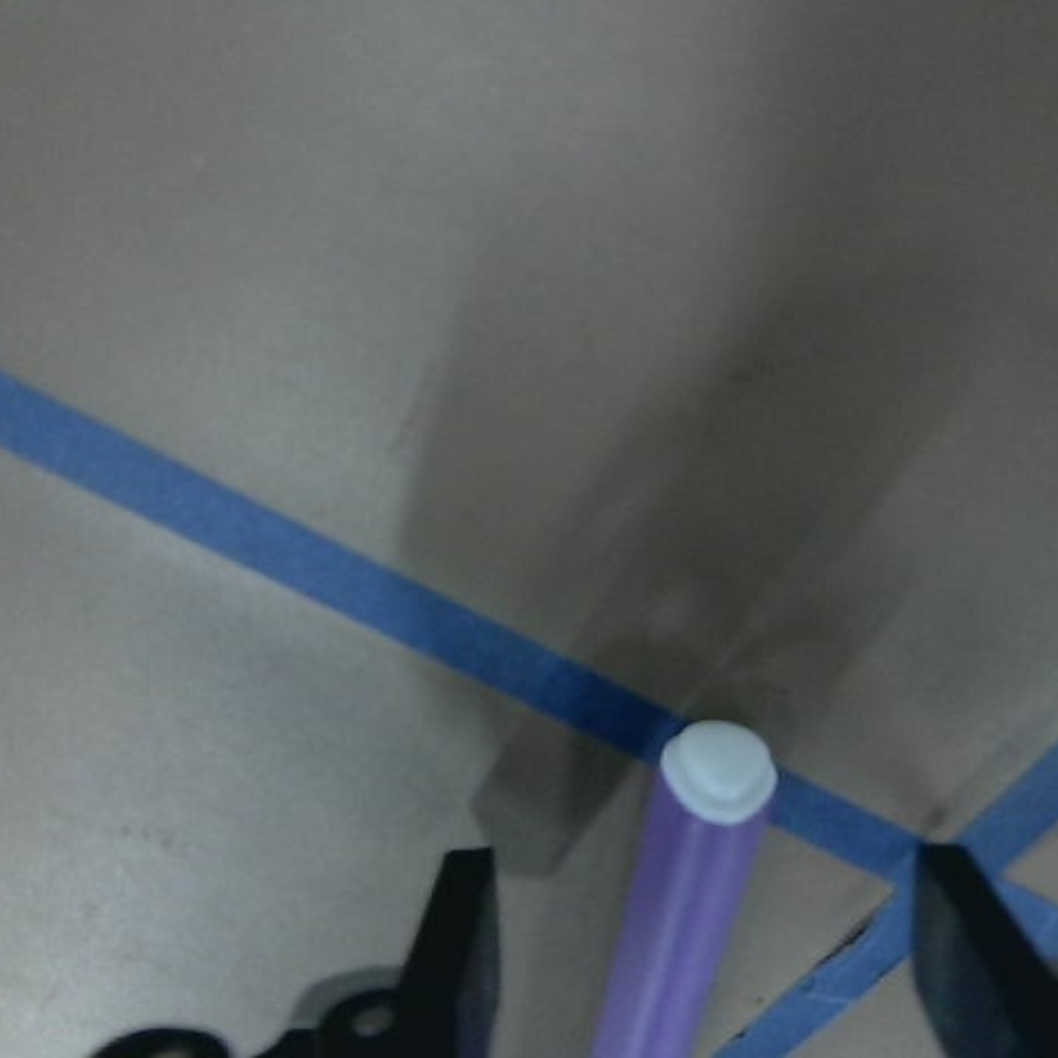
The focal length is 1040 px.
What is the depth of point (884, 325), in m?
0.114
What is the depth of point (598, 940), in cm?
16.7
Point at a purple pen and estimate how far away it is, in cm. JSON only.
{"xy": [716, 777], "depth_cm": 13.4}
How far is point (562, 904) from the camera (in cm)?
16.3
